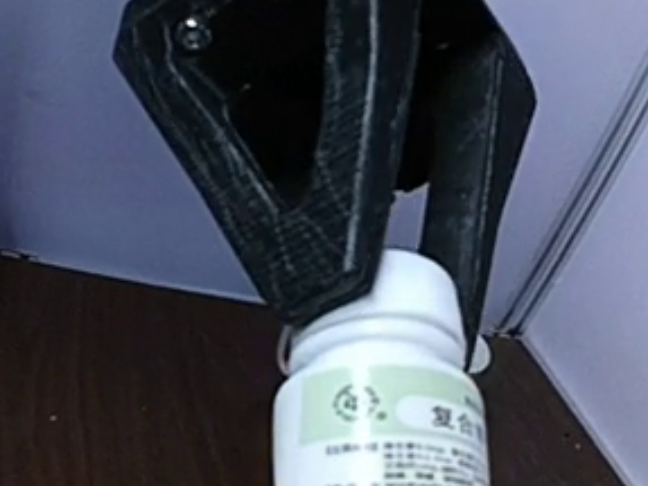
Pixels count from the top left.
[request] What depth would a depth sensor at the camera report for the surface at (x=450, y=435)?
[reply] 9.3 cm
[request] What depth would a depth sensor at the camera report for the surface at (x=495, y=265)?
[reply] 99.7 cm
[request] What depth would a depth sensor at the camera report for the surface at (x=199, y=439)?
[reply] 62.5 cm
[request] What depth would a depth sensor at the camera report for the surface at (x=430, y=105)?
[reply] 15.9 cm
